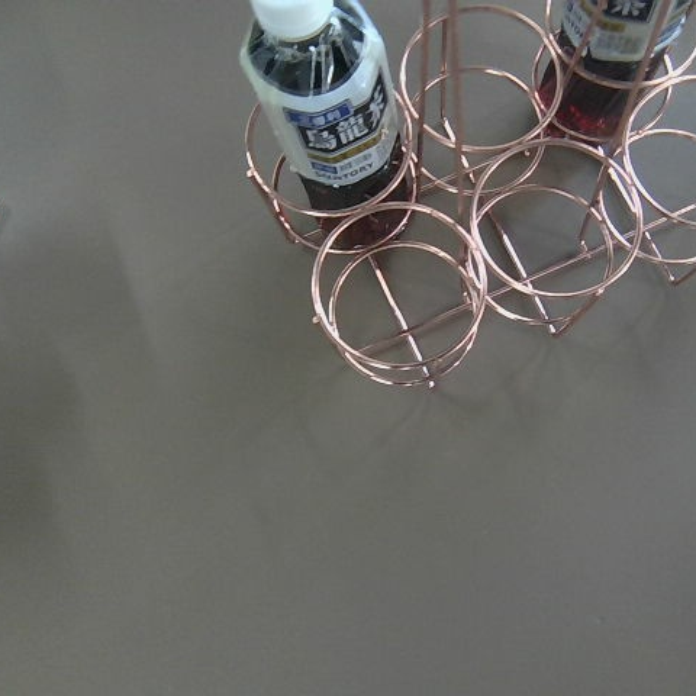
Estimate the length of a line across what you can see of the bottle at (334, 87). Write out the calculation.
True size ~ 5.8 cm
Opposite edges: (268, 119), (386, 63)
Size in pixels = sqrt((386 - 268)**2 + (119 - 63)**2) = 131 px
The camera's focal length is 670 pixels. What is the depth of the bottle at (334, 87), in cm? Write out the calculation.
Depth = focal length * true size / size in pixels = 670 * 5.8 / 131 = 29.7 cm
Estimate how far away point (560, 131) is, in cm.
45.2
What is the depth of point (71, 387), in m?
0.443
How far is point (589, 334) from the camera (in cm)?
45.1
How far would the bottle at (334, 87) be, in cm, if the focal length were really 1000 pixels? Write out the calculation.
Depth = focal length * true size / size in pixels = 1000 * 5.8 / 131 = 44.3 cm
